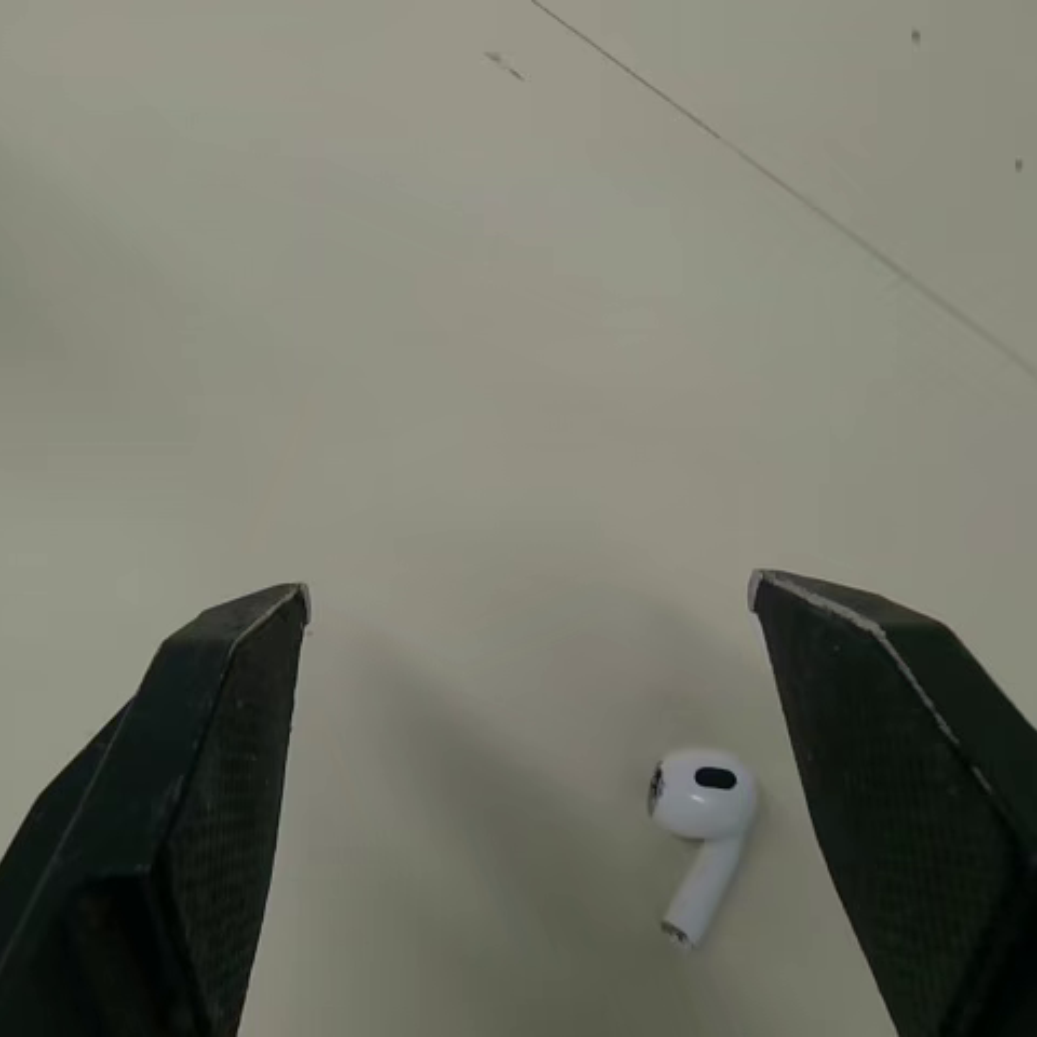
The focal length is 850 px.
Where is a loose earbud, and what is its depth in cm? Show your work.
Position in the image: (707, 804)
Edges: (704, 748), (704, 934)
Size in the image = 934 - 748 = 186 px
True size ≈ 2.8 cm
Distance = focal length × true size / size in the image = 850 × 2.8 / 186 = 12.8 cm
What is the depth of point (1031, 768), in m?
0.062
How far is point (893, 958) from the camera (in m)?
0.071
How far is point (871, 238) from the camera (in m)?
0.224
